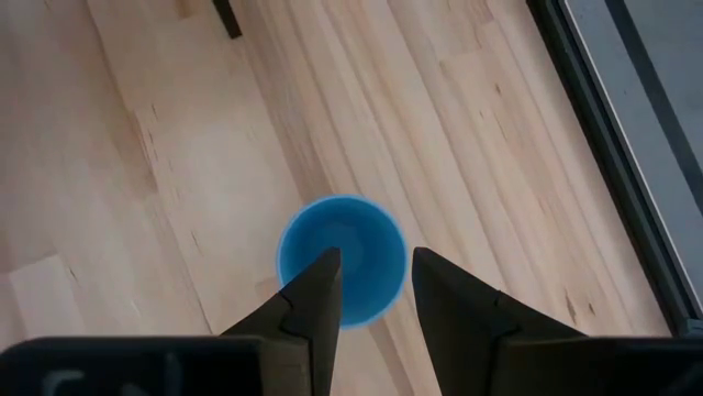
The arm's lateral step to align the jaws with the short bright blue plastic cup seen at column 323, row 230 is 1.3 inches left.
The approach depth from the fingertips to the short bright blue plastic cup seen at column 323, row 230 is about 7.3 inches.
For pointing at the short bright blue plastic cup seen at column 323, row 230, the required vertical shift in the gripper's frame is down.
